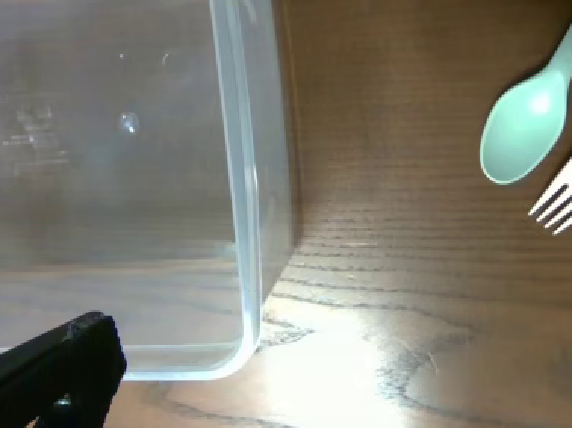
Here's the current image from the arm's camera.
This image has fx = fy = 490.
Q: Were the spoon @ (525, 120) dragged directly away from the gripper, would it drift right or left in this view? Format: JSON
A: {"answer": "right"}
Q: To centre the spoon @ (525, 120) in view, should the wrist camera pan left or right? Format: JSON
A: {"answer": "right"}
